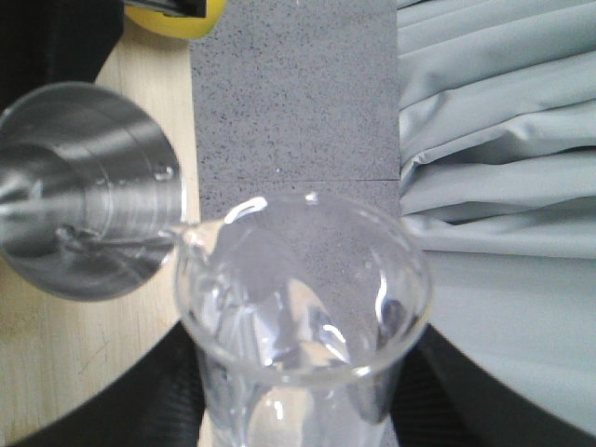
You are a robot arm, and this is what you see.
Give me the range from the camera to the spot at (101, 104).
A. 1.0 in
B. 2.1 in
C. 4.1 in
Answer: C
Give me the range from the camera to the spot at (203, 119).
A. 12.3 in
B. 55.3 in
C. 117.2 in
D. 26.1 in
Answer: A
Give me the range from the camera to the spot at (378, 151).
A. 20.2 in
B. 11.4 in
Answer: A
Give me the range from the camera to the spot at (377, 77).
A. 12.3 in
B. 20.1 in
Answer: B
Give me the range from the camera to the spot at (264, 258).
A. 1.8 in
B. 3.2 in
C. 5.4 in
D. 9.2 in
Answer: C
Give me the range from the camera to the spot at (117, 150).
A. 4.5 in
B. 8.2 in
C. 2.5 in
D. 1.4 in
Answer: A
